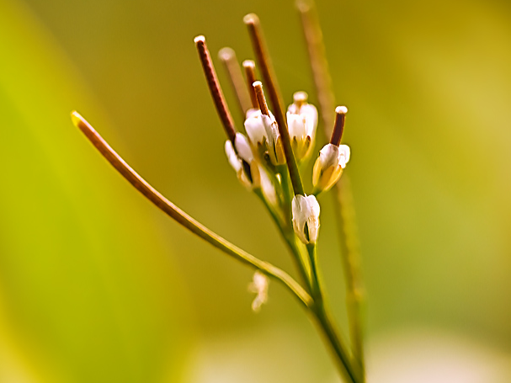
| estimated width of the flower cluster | 1 centimetre |
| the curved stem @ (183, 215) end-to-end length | 2 centimetres |
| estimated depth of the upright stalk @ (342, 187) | 7 centimetres |
